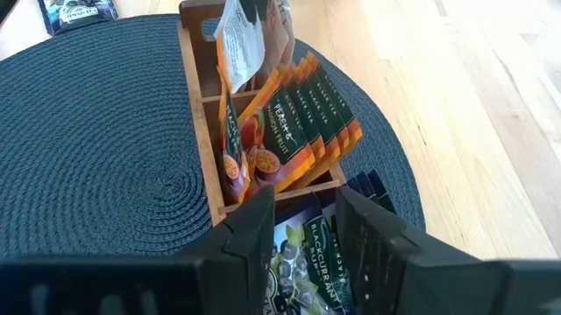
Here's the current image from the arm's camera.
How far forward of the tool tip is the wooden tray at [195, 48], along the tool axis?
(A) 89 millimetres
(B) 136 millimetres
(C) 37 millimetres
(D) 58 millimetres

B

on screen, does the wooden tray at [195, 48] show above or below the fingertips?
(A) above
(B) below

A

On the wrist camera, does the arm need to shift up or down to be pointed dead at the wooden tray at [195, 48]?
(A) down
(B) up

B

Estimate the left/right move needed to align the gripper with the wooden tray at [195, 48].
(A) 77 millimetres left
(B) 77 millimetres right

A

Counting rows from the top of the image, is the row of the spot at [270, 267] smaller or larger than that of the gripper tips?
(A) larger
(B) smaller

A

